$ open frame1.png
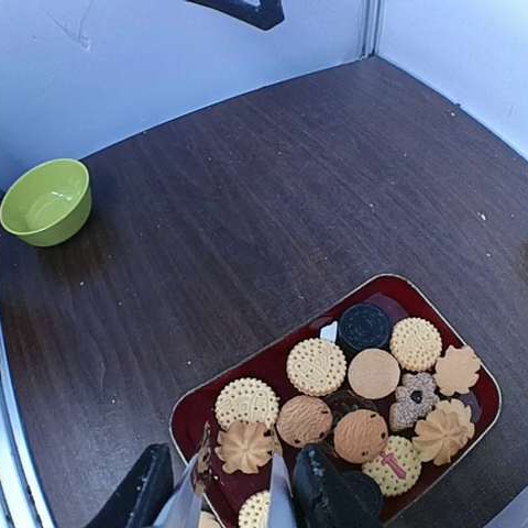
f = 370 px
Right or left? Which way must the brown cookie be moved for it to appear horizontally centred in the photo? Left.
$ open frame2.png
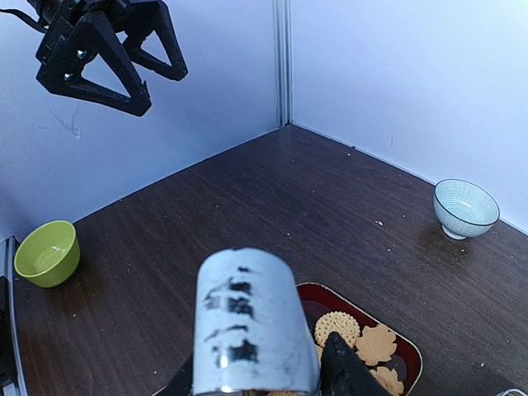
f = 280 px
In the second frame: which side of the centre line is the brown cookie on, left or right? Right.
